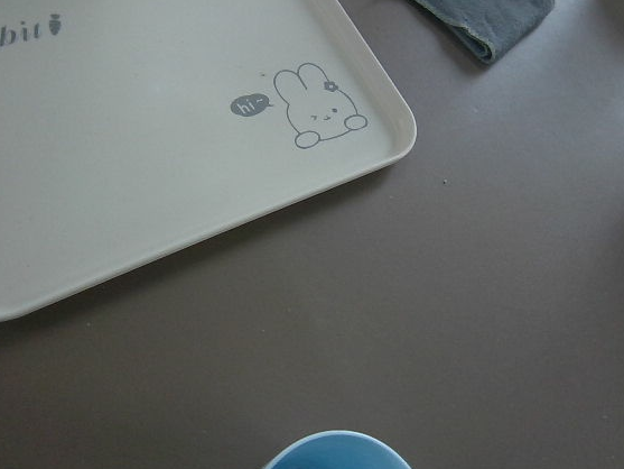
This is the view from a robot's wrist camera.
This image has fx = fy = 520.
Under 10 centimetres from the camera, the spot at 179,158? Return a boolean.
False
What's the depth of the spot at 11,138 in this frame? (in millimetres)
300
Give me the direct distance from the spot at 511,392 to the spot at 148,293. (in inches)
8.9
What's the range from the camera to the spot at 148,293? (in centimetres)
28.7
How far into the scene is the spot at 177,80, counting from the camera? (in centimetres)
34.5
